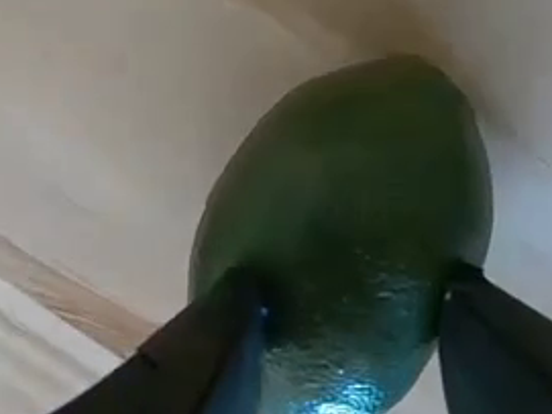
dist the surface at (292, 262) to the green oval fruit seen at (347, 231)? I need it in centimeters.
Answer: 1.0 centimeters
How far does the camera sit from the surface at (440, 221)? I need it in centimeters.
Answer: 10.4 centimeters
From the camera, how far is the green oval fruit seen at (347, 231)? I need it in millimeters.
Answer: 101 millimeters
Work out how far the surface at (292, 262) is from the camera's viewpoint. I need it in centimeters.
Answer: 10.2 centimeters
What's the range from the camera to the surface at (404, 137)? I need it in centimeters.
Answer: 10.5 centimeters
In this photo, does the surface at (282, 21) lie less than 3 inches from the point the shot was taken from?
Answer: no
